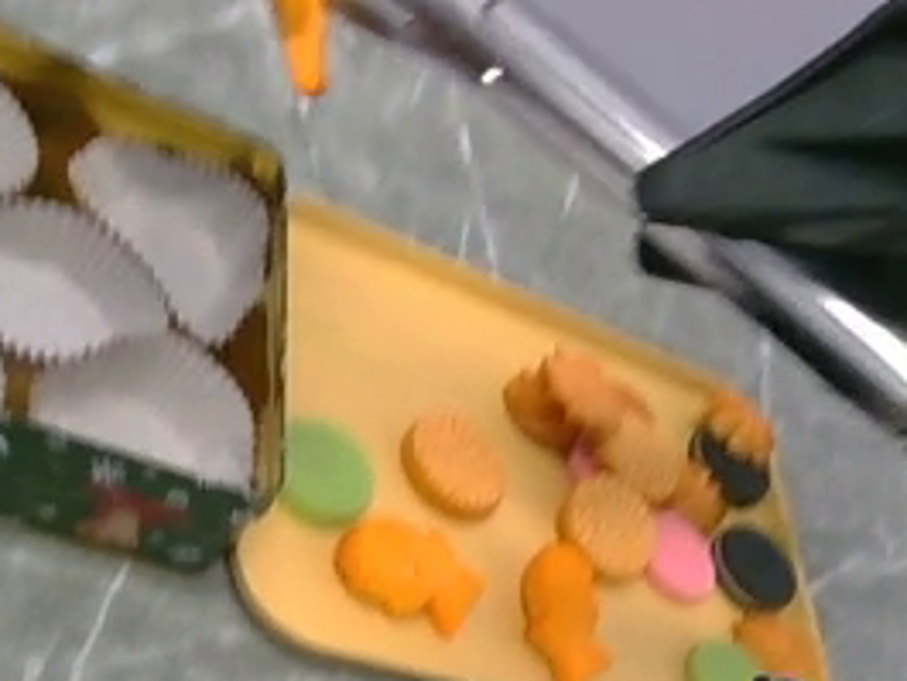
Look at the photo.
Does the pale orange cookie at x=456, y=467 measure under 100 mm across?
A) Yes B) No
A) Yes
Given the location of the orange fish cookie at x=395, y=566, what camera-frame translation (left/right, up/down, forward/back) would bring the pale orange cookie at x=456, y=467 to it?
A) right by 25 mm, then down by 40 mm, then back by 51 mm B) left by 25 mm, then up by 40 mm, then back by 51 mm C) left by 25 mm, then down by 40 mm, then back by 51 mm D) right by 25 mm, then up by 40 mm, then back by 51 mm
C) left by 25 mm, then down by 40 mm, then back by 51 mm
